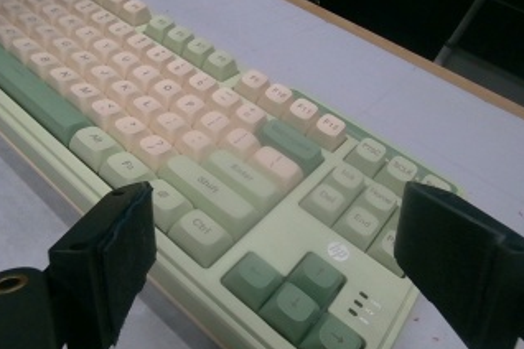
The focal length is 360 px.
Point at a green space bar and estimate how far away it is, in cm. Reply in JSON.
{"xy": [50, 107], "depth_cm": 18.0}
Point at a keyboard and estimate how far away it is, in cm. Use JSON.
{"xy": [124, 102], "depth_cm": 19.7}
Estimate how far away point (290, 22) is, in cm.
40.7
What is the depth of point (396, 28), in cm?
156.6
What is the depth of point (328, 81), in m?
0.326
